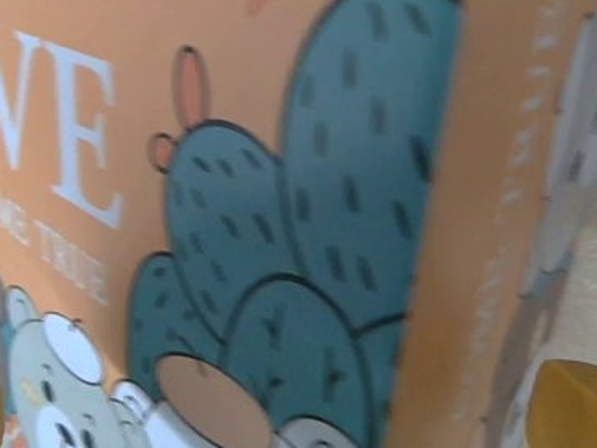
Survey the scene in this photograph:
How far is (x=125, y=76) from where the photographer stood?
77mm

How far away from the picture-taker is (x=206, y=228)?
3.00 inches

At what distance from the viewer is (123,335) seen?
97mm

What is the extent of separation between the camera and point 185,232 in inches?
3.11

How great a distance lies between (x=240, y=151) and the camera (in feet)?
0.23

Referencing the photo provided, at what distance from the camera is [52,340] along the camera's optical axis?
115 millimetres

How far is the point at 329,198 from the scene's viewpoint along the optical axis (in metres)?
0.06

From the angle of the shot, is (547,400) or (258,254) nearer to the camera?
(258,254)

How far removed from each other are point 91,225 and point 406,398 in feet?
0.17

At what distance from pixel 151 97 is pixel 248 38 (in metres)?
0.02

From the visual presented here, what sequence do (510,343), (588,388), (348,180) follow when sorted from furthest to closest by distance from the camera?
1. (510,343)
2. (588,388)
3. (348,180)

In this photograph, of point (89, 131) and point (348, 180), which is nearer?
point (348, 180)

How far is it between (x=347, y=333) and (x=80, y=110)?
0.159ft

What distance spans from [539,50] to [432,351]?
35 millimetres

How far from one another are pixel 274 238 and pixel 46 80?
0.151 feet

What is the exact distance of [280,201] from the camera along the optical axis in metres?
0.07

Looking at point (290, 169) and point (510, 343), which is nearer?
point (290, 169)

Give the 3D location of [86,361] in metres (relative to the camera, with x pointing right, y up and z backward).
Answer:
(-0.036, -0.023, -0.108)

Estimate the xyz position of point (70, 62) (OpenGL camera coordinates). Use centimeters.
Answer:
(-3.2, 2.2, -8.4)

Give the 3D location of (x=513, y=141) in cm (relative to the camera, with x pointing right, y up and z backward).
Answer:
(2.4, 0.9, -7.2)

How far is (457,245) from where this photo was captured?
0.223 ft

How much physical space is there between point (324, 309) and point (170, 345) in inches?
1.19

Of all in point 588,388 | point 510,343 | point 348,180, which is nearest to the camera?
point 348,180
